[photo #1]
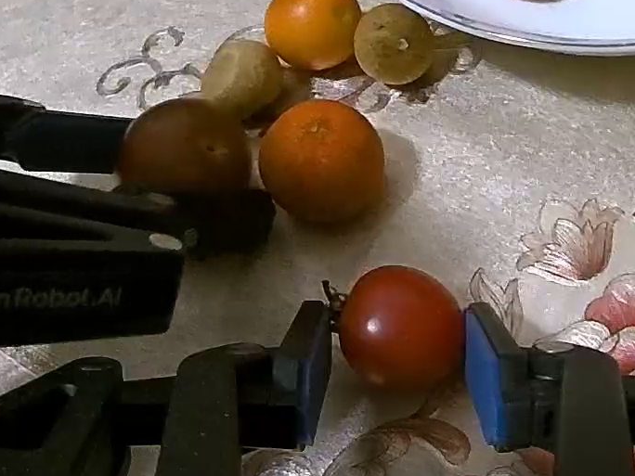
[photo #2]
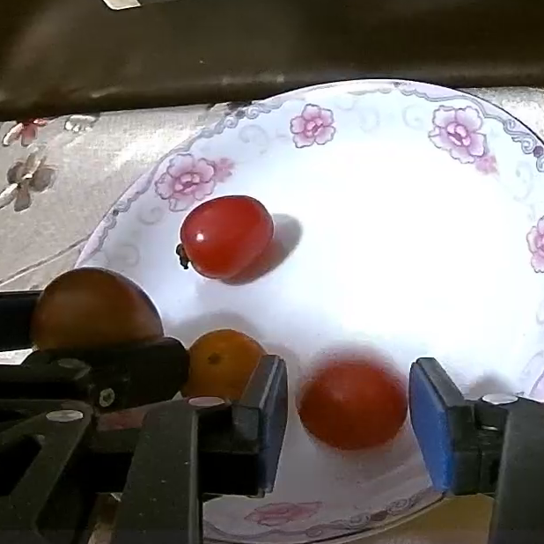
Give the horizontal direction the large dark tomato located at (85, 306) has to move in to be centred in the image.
right
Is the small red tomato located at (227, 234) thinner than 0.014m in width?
no
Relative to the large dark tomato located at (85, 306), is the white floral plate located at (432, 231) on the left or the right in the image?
right
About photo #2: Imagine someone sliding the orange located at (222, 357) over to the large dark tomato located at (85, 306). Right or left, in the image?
left
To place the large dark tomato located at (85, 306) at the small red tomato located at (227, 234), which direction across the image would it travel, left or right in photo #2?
right
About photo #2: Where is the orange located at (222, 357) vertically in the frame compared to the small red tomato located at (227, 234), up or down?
down
